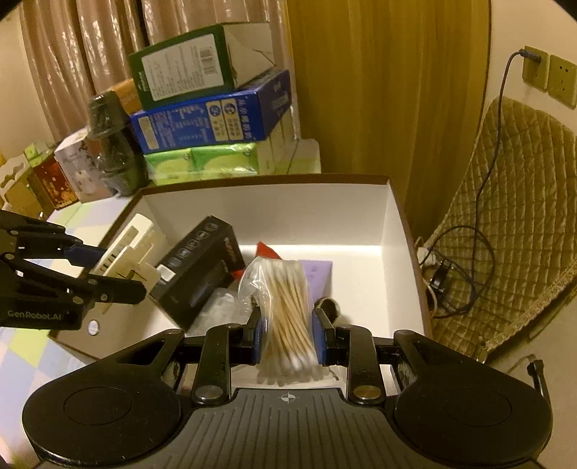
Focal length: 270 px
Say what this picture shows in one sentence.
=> It shows a robotic gripper's view of an open bin of packaged items, with boxes stacked behind it.
Camera-to-point at (179, 449) range (m)?
=> approx. 0.038m
Determine whether the point at (213, 119) is positioned at a distance of less than 0.18m from the camera. Yes or no?
=> no
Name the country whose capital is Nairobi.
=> Kenya
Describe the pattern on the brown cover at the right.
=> It has a quilted pattern of stitched lines.
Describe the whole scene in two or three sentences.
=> A large open bin with pale inner walls sits on a table, holding a dark box, clear plastic packaging and a few other items, with black gripper parts visible at the left and along the bottom. Behind it is a stack of boxes, including a dark green one and a blue one. Further back are curtains, a quilted brown cover and a black cable plugged in at the wall.
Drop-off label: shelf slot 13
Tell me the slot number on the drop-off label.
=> Slot 13
